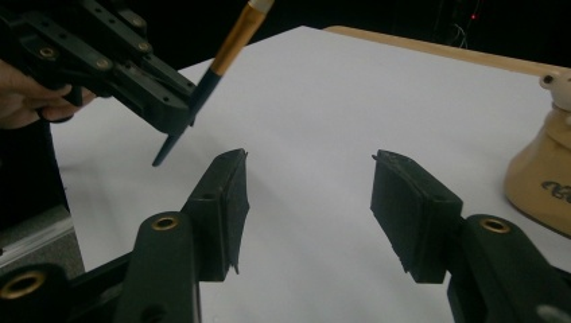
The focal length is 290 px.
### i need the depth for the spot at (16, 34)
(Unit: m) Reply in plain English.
The z-distance from the camera to the spot at (16, 34) is 0.135 m.

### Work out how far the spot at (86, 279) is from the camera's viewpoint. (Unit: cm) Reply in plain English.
The z-distance from the camera to the spot at (86, 279) is 6.2 cm.

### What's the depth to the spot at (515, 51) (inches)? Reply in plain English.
The depth of the spot at (515, 51) is 56.8 in.

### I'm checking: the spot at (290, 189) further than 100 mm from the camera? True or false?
True.

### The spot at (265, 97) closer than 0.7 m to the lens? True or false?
True.

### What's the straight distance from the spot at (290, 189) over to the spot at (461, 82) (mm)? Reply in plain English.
The distance from the spot at (290, 189) to the spot at (461, 82) is 272 mm.

